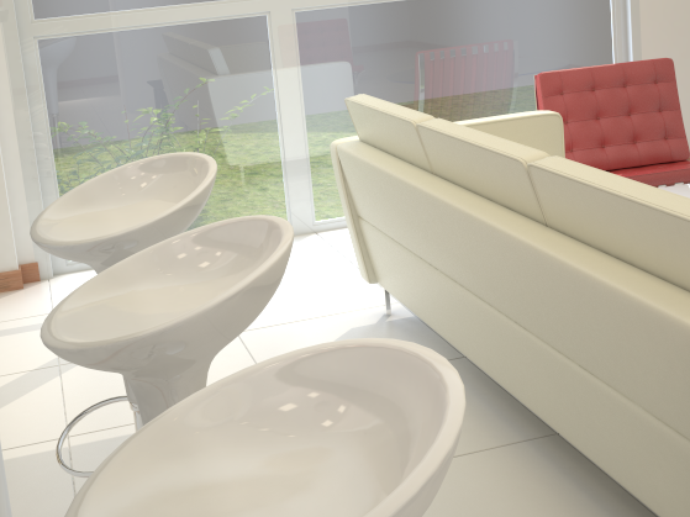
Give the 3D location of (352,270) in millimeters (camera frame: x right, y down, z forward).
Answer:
(34, 55, 5129)

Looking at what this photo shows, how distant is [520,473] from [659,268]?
3.37 feet

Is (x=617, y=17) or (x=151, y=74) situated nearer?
(x=151, y=74)

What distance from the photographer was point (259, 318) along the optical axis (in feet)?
15.0

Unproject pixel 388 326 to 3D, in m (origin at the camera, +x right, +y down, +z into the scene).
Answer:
(0.17, 0.26, 4.36)

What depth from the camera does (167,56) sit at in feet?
17.8

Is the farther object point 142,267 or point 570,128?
point 570,128

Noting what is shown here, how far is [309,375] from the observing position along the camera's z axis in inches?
54.0

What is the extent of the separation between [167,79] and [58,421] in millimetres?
2234

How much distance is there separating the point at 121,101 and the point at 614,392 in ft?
11.7

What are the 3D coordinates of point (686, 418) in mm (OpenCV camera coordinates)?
(673, 313, 2200)

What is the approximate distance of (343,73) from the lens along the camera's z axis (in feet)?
18.7

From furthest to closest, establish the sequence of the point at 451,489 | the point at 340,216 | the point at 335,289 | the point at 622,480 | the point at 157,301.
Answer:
the point at 340,216
the point at 335,289
the point at 451,489
the point at 622,480
the point at 157,301

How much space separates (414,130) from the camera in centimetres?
347

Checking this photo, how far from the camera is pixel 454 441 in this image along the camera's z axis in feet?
3.54

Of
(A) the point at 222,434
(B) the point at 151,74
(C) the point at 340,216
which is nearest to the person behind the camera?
(A) the point at 222,434

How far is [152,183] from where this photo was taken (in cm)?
272

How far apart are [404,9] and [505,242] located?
320 cm

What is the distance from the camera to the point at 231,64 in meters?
5.53

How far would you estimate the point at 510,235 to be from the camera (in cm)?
275

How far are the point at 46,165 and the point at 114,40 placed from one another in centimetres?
71

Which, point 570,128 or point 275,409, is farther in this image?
point 570,128

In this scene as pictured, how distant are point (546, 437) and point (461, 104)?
2971 millimetres
